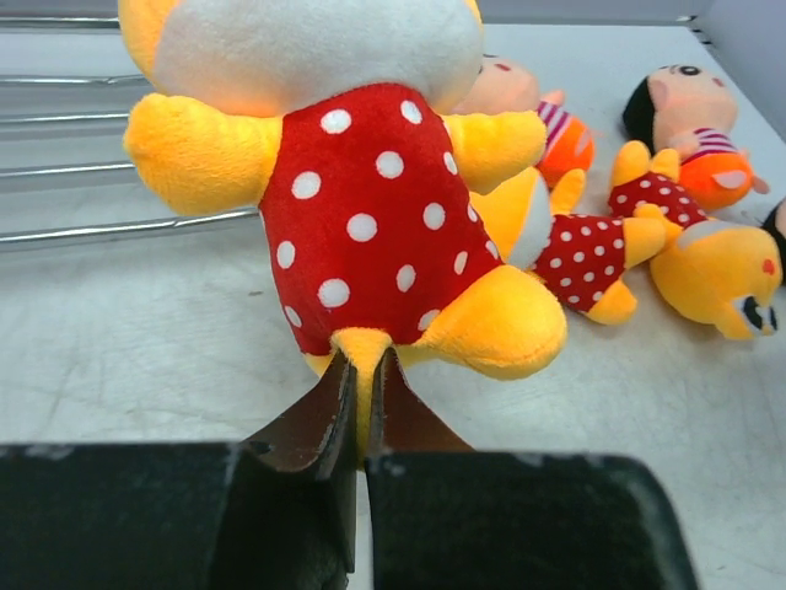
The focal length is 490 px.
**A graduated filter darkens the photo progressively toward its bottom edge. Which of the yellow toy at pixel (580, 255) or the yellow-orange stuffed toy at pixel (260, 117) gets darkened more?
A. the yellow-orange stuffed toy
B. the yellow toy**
B.

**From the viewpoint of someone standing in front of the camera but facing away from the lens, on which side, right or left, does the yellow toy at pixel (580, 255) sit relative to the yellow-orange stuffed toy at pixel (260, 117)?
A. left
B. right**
B.

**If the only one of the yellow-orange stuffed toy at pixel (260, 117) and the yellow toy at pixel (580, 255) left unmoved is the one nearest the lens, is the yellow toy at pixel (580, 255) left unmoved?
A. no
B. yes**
A.

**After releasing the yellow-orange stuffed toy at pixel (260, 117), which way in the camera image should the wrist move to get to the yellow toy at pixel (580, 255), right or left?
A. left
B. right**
B.

